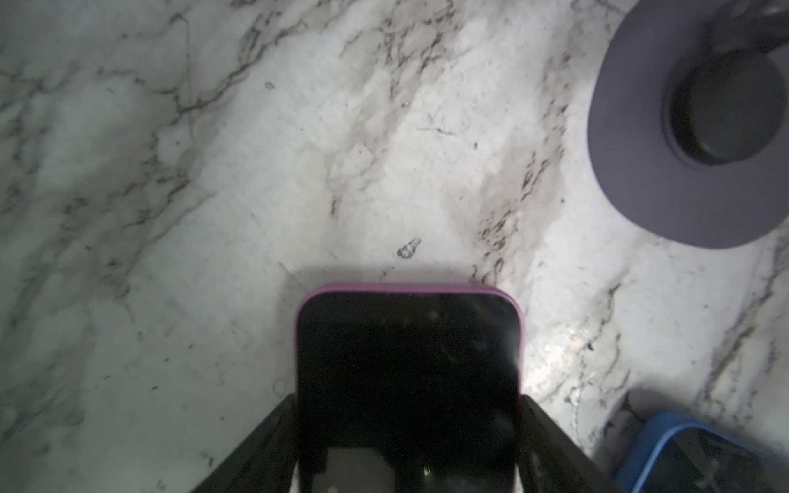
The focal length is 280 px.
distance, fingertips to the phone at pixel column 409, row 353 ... 24 mm.
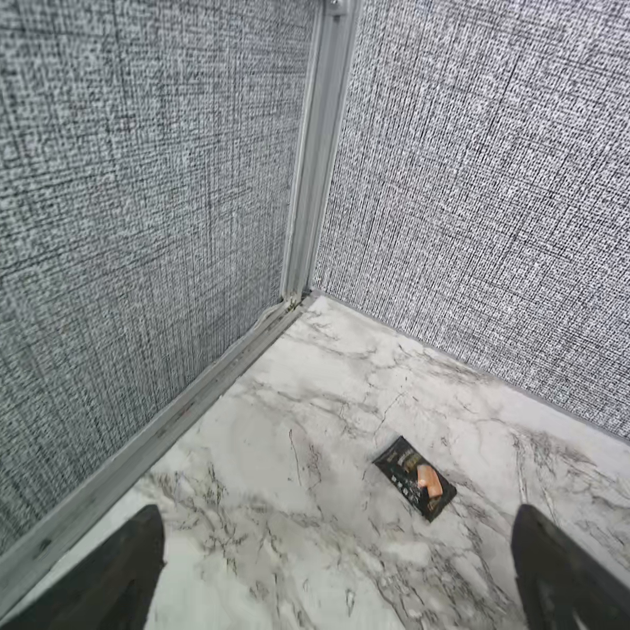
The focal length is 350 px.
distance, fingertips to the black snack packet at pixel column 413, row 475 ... 283 mm.
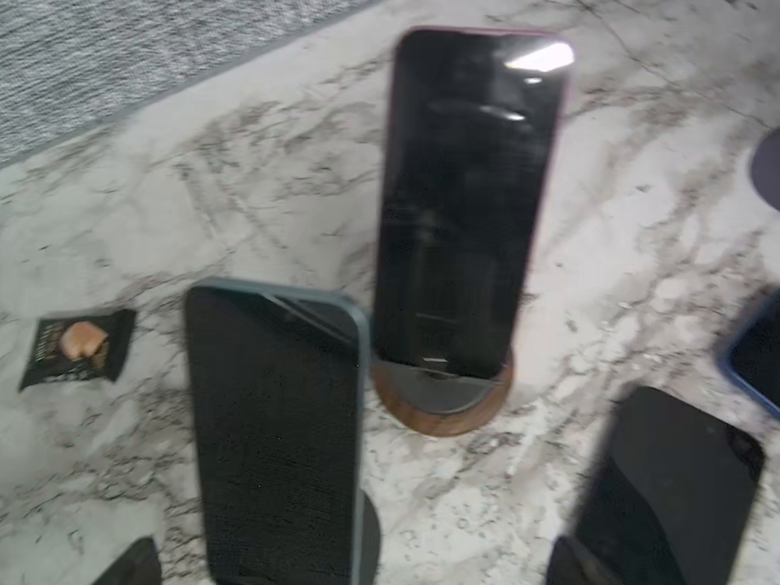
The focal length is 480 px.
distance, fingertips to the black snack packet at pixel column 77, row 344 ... 304 mm.
